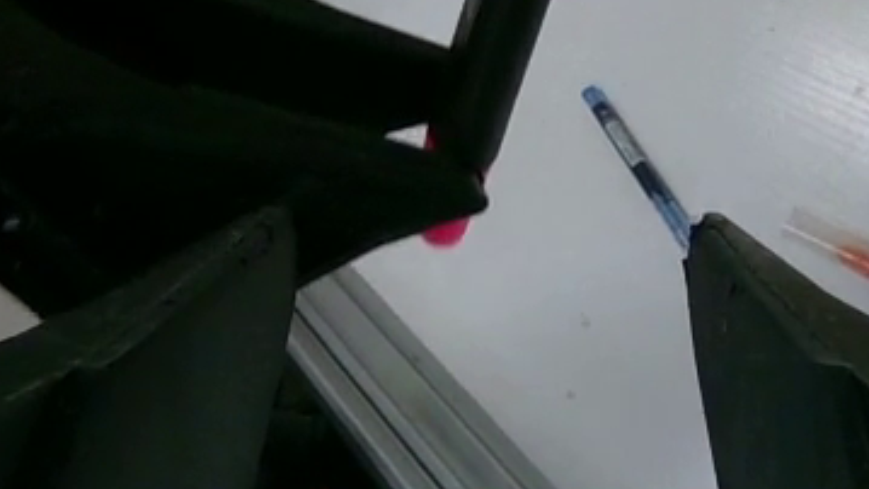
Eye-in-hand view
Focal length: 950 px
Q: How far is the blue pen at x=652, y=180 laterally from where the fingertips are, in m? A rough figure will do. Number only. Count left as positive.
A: -0.07
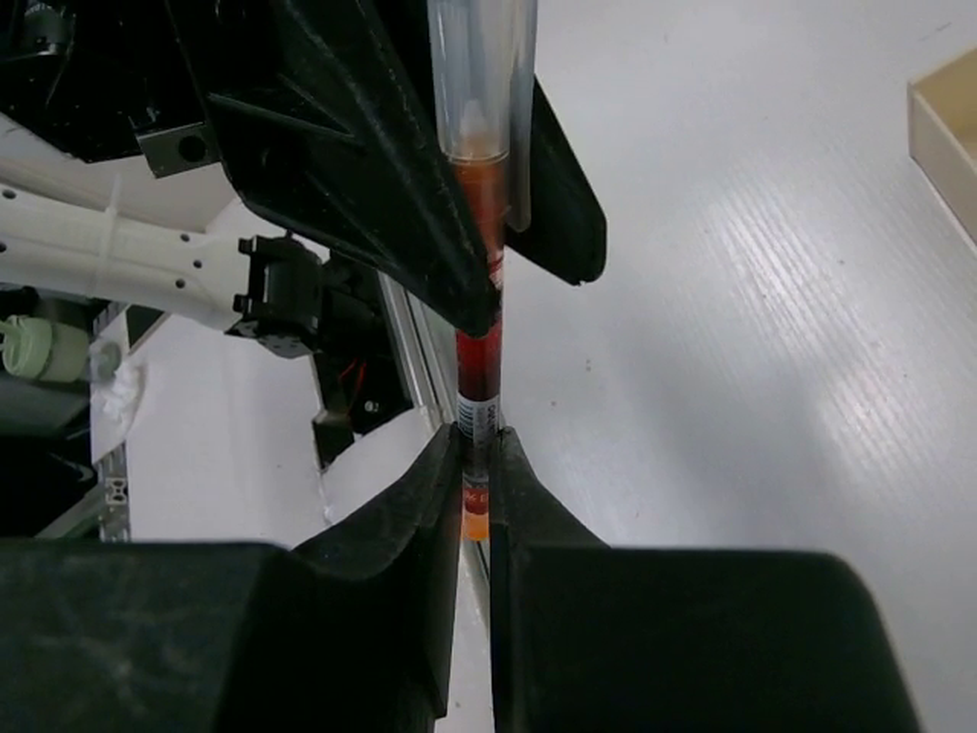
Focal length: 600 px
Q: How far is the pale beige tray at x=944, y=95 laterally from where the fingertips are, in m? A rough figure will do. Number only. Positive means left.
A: -0.24
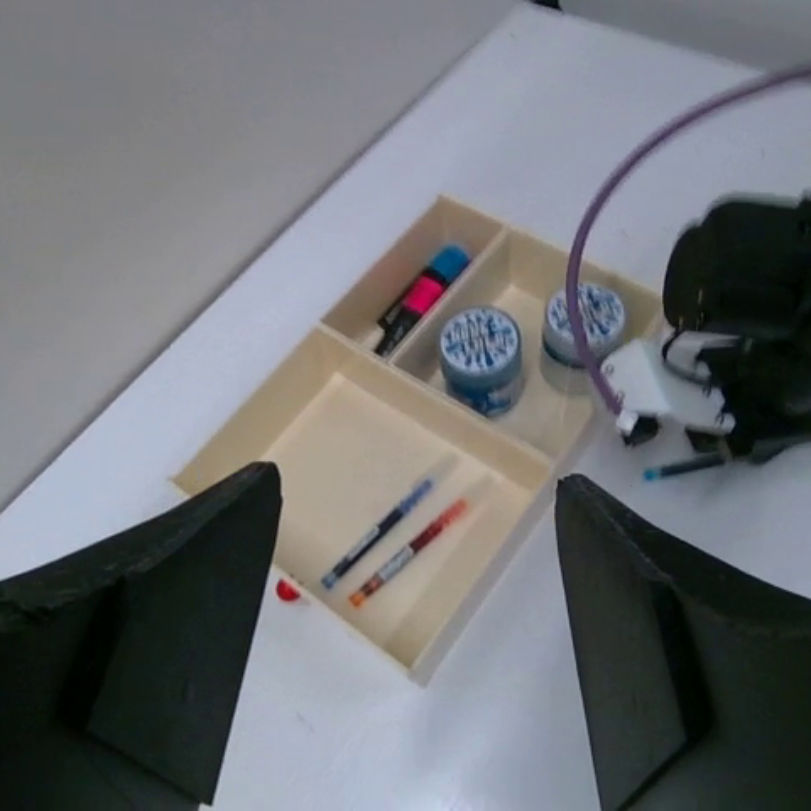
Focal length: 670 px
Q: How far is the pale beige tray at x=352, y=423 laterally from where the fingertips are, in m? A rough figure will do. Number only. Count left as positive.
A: +0.07
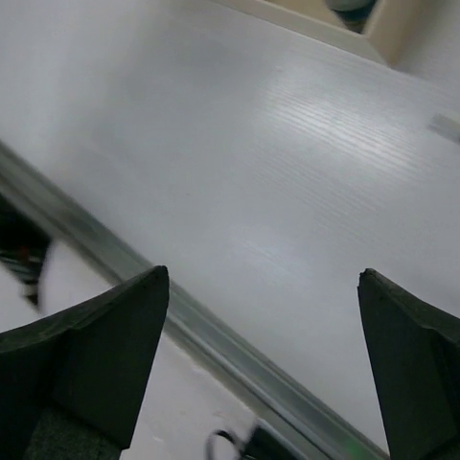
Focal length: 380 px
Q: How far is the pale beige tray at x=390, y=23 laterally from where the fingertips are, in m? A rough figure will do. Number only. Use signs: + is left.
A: -0.09
